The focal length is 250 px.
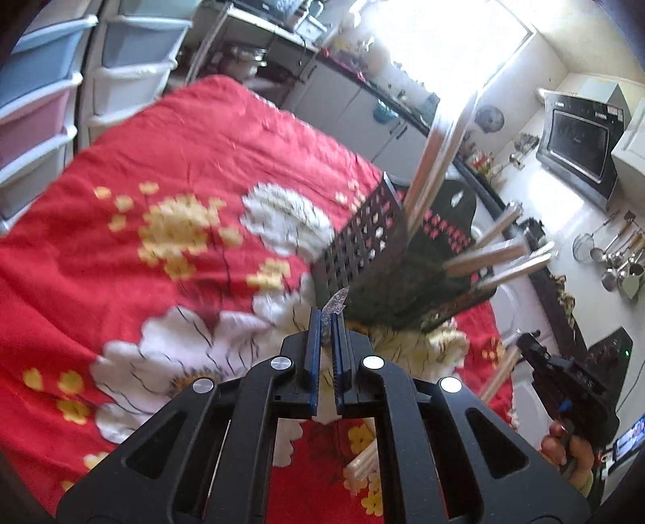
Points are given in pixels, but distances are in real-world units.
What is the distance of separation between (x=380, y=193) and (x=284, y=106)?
1896 millimetres

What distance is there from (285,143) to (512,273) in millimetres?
386

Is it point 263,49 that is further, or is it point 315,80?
point 315,80

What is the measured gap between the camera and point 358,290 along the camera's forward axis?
19.1cm

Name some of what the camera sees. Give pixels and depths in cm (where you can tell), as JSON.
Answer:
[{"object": "red floral cloth", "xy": [181, 161], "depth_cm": 22.7}, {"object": "microwave", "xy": [576, 142]}, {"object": "black perforated utensil holder", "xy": [387, 258], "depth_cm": 16.5}]

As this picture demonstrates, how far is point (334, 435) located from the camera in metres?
0.153

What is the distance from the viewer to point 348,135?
1.731 metres

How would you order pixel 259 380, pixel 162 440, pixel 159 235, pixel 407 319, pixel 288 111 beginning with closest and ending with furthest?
pixel 162 440 → pixel 259 380 → pixel 159 235 → pixel 407 319 → pixel 288 111

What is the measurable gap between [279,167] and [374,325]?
0.238 meters

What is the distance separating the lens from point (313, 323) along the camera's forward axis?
0.344 feet

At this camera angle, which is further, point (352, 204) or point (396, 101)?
point (396, 101)

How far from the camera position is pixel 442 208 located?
0.735ft

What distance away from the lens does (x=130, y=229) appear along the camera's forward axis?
0.155 meters

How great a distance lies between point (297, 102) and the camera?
1644 mm

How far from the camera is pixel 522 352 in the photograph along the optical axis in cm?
17.8

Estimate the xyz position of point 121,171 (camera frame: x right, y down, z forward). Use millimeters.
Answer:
(-193, -82, 171)

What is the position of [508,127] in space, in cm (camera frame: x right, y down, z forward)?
(180.2, -125.7, 165.2)

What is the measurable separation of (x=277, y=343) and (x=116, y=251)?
145 millimetres
